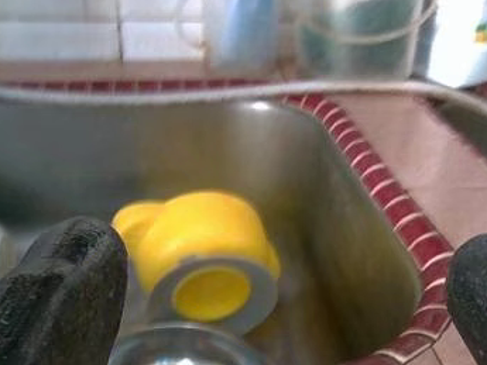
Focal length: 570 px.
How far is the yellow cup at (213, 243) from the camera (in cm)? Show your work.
Actual size ≈ 10.1 cm
Edge pixels: (138, 279), (261, 221)
Size in the image = sqrt((261 - 138)^2 + (279 - 221)^2) = 136 px
Distance from the camera = focal length * actual size / size in the image = 570 * 10.1 / 136 = 42.3 cm
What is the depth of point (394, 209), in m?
0.317
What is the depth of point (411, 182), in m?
0.335
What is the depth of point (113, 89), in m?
0.471
